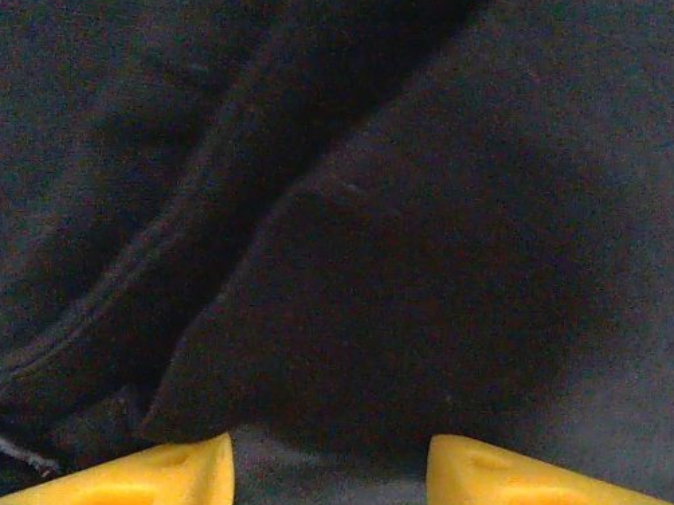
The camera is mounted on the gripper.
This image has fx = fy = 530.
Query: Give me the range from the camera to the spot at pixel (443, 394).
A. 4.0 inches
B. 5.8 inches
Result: A. 4.0 inches
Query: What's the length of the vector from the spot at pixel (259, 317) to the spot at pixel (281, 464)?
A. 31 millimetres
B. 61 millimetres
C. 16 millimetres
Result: A. 31 millimetres
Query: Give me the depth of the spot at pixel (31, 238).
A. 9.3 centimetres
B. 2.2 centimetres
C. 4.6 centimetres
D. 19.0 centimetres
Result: A. 9.3 centimetres
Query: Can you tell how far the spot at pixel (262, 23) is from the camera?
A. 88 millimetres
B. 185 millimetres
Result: A. 88 millimetres
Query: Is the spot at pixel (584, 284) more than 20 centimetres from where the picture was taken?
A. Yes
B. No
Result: B. No
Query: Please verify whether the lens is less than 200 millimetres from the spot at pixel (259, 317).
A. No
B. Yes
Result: B. Yes
